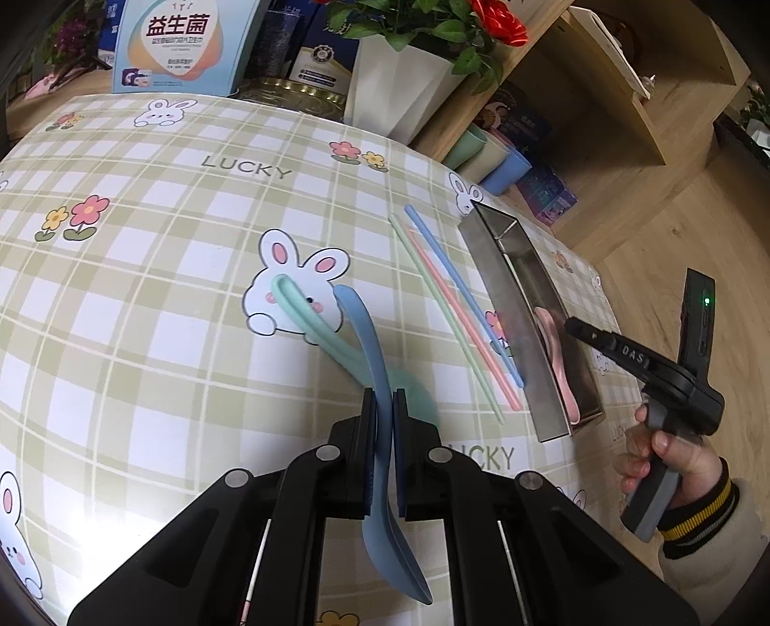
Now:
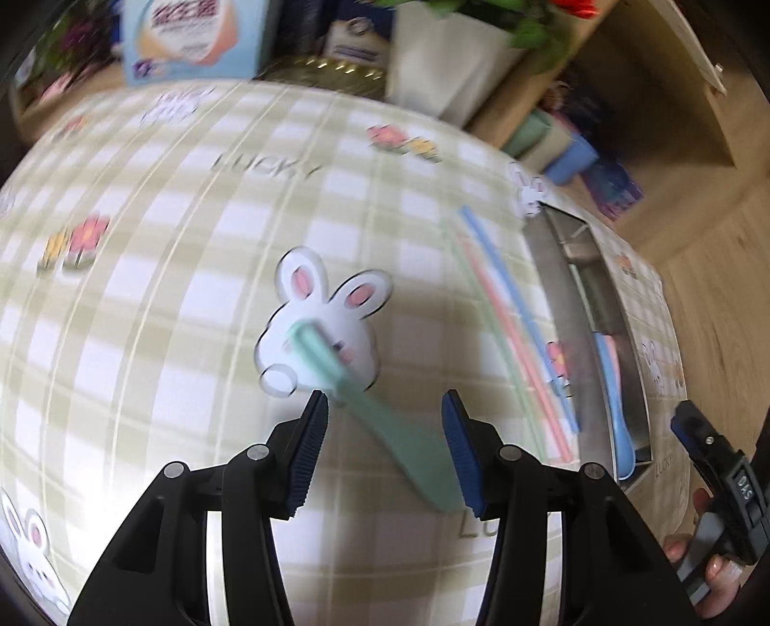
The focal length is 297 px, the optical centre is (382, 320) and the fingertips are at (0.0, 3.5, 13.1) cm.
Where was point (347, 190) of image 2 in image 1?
[313, 189]
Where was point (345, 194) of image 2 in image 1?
[311, 192]
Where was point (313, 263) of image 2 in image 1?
[287, 240]
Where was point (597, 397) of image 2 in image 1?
[537, 353]
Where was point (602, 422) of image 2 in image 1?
[544, 374]
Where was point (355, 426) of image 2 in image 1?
[328, 360]
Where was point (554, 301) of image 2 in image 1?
[489, 280]
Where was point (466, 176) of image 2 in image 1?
[411, 182]
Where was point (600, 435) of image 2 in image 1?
[545, 385]
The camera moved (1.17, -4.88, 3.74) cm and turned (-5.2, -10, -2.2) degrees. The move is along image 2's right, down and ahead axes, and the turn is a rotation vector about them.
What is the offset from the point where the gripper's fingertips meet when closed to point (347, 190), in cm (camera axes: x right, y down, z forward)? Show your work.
In image 1: (313, 189)
Lens distortion: too large to triangulate
Depth by eye ≈ 22.1 cm
Right of the camera ≈ -2.8 cm
Down from the camera ≈ -10.4 cm
From the fingertips = (right, down, depth) - fingertips = (-2.8, -10.4, 22.1) - (0.0, 3.5, 13.1) = (-2.8, -13.9, 9.0) cm
Between the fingers? no
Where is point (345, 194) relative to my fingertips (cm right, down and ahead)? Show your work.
In image 1: (311, 192)
Lens distortion: too large to triangulate
Depth by eye ≈ 21.9 cm
Right of the camera ≈ -2.9 cm
Down from the camera ≈ -10.0 cm
From the fingertips = (right, down, depth) - fingertips = (-2.9, -10.0, 21.9) - (0.0, 3.5, 13.1) = (-2.9, -13.5, 8.8) cm
Between the fingers? no
